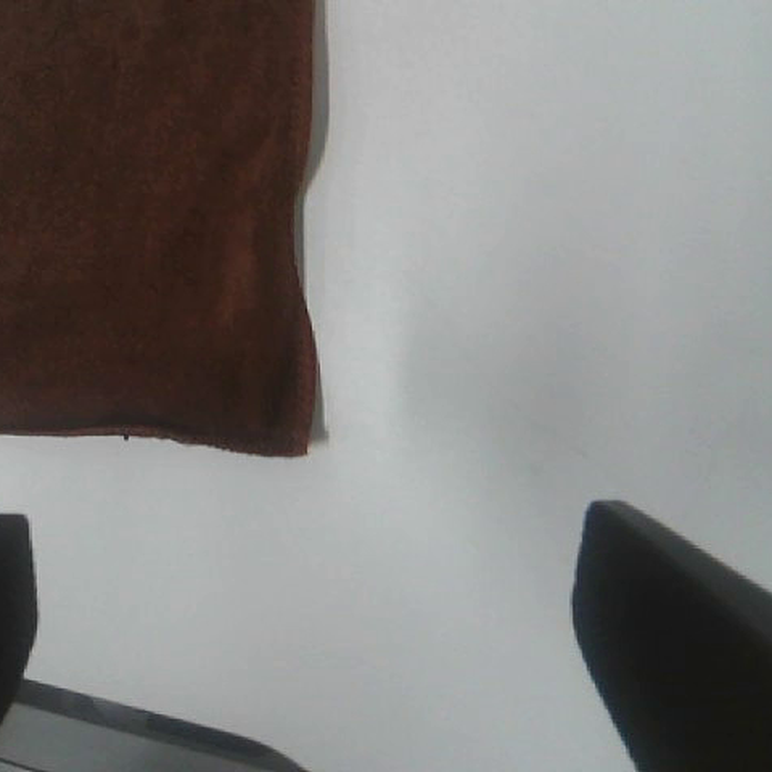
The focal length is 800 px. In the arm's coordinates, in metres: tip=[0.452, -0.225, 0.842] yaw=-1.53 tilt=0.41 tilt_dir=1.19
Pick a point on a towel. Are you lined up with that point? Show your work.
Towel: at (42, 209)
Where the gripper would land: (431, 409)
Error right in the image ≈ -0.119 m
Error up in the image ≈ 0.049 m
Image right, in the arm's axes = (cos(yaw), sin(yaw)) = (cos(-1.53), sin(-1.53)) = (0.041, -0.999)
Image up, in the arm's axes = (-sin(yaw), cos(yaw)) = (0.999, 0.041)
Move = error right · image right + error up · image up = -0.119 · (0.041, -0.999) + 0.049 · (0.999, 0.041) = (0.044, 0.121) m
New position = tip + move = (0.452, -0.225) + (0.044, 0.121) = (0.496, -0.104) m
Distance to move = √(0.044² + 0.121²) = 0.129 m
Lined up (within 0.02 m)? 0.129 ≥ 0.02, so no
